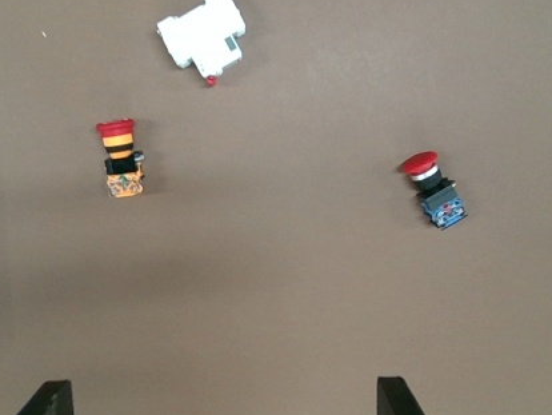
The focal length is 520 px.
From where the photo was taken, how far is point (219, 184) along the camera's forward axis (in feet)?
1.81

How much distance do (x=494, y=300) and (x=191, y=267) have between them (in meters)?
0.34

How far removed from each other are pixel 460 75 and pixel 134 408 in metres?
0.52

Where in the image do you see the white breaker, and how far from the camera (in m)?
(203,36), 0.490 m

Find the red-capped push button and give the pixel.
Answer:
(434, 184)

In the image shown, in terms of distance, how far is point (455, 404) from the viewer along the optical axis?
616 millimetres

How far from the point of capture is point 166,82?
52.9 cm

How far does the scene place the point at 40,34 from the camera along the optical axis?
513 millimetres

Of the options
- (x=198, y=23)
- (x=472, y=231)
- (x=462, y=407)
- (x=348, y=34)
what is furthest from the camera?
(x=462, y=407)

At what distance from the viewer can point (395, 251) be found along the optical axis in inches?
22.70

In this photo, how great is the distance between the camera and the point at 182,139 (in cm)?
54.1

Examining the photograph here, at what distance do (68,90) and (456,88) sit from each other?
406 mm

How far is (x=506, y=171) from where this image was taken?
56.8cm

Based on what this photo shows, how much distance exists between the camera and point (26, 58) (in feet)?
1.69

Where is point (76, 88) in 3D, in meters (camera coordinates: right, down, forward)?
(-0.207, -0.123, 0.525)

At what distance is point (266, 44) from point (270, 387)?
381 millimetres

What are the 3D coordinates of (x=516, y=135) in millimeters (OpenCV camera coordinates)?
(259, -78, 562)

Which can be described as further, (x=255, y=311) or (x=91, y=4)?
(x=255, y=311)

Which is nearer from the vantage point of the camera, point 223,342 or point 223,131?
point 223,131
